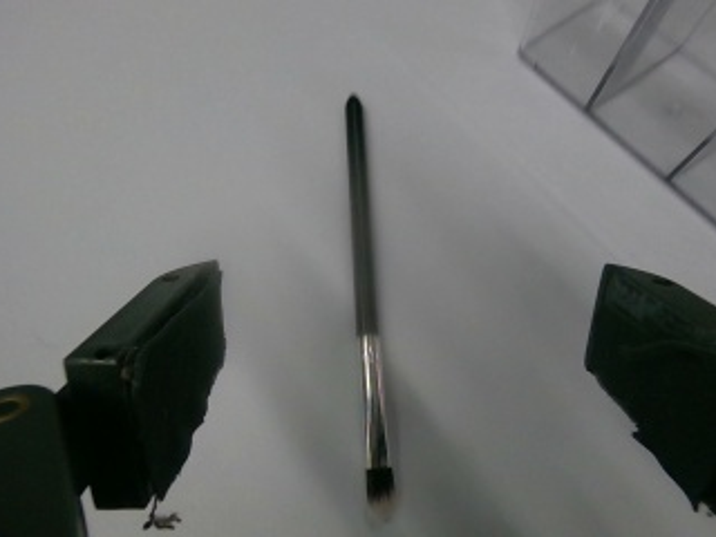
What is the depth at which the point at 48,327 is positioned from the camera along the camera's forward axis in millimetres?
171

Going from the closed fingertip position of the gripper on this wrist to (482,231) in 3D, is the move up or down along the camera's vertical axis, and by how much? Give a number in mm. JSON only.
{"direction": "up", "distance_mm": 20}

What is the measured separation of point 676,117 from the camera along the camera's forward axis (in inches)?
7.55

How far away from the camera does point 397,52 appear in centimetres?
21.3

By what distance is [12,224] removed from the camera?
0.187 m

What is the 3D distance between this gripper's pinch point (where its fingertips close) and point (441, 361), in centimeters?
5.9

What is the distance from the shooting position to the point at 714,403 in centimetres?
6.7

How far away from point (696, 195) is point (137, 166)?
0.215 meters

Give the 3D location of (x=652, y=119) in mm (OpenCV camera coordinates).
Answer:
(117, -59, 192)

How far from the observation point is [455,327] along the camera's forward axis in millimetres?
167

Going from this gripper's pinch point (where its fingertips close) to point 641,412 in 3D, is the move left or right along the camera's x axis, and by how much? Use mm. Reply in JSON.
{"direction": "right", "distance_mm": 39}

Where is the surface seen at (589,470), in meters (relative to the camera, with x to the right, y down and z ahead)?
(0.071, 0.062, 0.149)

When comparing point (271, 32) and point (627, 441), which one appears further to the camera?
point (271, 32)

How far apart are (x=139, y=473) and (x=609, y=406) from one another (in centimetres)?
14.3

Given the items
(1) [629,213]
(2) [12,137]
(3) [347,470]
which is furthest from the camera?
(2) [12,137]

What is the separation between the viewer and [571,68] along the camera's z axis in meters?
0.204

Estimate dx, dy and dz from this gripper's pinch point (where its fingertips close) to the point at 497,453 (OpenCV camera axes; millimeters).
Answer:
(35, 51, 39)

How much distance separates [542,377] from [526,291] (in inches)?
1.17

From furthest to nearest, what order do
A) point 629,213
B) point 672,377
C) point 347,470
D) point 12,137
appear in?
point 12,137 → point 629,213 → point 347,470 → point 672,377

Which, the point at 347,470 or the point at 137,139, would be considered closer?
the point at 347,470

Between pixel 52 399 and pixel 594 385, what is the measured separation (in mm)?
152

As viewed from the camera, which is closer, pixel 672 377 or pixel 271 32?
pixel 672 377

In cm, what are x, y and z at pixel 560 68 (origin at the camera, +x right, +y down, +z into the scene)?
(8.6, -8.5, 20.4)

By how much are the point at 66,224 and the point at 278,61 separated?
111 millimetres

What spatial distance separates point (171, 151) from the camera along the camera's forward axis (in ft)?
0.648

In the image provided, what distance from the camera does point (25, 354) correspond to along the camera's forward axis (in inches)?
6.61

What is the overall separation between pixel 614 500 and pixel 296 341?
4.33 inches
